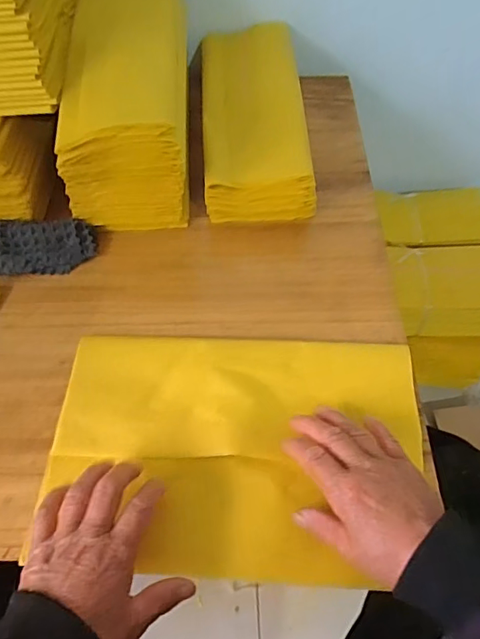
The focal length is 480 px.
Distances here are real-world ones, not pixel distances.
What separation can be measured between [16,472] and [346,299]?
35.0 centimetres

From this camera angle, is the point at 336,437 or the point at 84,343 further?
the point at 84,343

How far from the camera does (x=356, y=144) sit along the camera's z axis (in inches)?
25.04

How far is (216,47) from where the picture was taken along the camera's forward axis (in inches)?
25.74

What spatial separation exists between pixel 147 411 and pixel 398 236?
59.3 cm

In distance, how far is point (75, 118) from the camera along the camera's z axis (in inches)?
18.46

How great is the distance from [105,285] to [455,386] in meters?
0.654

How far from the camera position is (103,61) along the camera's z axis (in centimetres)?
50.2

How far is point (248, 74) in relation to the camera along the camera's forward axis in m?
0.617

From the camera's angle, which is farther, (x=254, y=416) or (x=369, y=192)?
(x=369, y=192)

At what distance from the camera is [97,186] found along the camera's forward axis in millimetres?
507

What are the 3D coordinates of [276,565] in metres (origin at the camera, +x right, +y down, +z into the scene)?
(0.028, 0.188, 0.367)

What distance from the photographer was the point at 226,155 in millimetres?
541

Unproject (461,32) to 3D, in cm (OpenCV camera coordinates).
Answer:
(47.8, -62.2, 104.0)

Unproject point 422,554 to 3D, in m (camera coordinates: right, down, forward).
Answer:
(0.122, 0.157, 0.320)

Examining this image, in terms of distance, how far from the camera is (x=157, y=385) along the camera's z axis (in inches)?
17.44

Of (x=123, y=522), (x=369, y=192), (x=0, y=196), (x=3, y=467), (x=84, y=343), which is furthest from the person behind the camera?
(x=369, y=192)

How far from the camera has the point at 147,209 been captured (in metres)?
0.539

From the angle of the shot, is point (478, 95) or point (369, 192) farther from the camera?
point (478, 95)

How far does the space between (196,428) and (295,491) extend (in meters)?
0.099

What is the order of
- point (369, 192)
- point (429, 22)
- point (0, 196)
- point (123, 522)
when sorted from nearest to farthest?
point (123, 522)
point (0, 196)
point (369, 192)
point (429, 22)

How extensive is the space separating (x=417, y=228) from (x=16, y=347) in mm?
681

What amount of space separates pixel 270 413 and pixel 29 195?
1.165 ft
